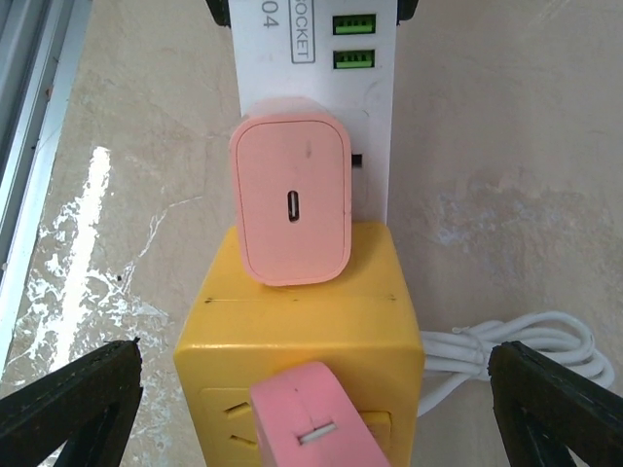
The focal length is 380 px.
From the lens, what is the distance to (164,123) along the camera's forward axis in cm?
26.4

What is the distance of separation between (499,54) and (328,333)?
357 mm

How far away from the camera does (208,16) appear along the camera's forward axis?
295 millimetres

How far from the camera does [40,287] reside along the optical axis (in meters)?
0.221

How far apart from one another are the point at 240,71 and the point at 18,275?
201mm

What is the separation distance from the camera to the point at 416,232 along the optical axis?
0.911ft

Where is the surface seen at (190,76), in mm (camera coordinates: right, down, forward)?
(-89, -114, 277)

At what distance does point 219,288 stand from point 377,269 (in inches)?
1.71

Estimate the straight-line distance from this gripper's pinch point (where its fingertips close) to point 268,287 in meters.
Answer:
0.023

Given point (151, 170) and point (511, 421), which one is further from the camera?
point (151, 170)

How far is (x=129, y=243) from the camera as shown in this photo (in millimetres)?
238

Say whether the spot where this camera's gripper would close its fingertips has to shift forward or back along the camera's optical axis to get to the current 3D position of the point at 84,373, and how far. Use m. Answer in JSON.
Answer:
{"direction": "back", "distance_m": 0.021}

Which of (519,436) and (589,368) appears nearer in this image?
(519,436)

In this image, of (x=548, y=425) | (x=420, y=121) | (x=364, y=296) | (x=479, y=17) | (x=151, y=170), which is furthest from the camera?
(x=479, y=17)

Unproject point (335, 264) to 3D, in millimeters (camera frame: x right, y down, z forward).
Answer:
(6, 8, 96)

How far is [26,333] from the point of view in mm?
214

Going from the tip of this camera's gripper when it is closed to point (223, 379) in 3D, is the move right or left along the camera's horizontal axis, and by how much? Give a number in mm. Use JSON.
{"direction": "left", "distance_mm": 21}

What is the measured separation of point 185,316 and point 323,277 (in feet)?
0.532

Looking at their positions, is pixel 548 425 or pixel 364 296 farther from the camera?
pixel 364 296

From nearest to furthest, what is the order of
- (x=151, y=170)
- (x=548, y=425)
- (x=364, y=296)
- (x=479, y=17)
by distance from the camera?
(x=548, y=425) < (x=364, y=296) < (x=151, y=170) < (x=479, y=17)

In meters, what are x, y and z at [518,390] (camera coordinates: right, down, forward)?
(0.044, 0.034, 0.081)

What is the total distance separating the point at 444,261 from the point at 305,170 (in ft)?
0.708

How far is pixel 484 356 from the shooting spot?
0.740ft

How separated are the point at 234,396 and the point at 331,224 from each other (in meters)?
0.047

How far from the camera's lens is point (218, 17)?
114 mm

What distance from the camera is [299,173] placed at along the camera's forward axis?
0.086 meters

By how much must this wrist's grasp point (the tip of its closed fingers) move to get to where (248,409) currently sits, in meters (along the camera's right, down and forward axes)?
(-0.016, 0.010, -0.004)
